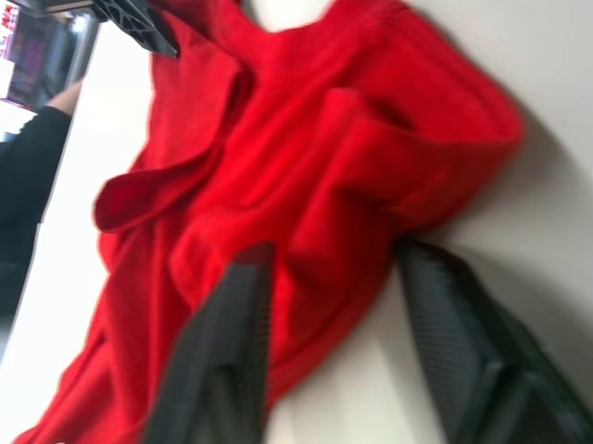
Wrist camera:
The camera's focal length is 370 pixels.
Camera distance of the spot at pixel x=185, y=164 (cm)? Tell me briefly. In camera coordinates, the spot at pixel x=185, y=164 has a depth of 18.1 cm.
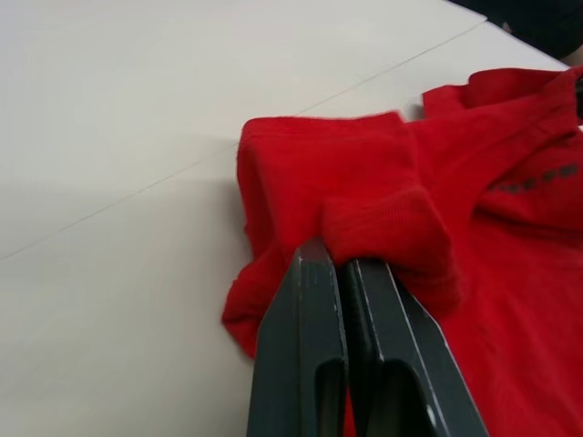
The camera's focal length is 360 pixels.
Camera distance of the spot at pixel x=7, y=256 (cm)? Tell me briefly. In camera coordinates, the spot at pixel x=7, y=256 has a depth of 11.6 cm.
